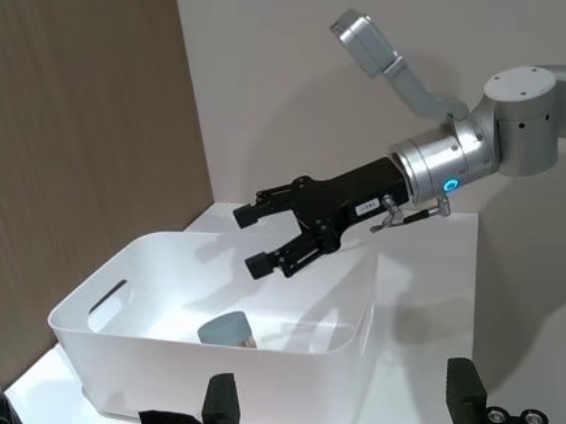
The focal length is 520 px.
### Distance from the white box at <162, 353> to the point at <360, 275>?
0.245m

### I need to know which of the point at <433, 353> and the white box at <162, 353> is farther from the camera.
the point at <433, 353>

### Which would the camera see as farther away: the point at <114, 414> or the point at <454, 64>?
the point at <454, 64>

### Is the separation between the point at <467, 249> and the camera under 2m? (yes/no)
yes

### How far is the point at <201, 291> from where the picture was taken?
0.657m

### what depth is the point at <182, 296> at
0.662m

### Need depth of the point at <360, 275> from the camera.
0.595m

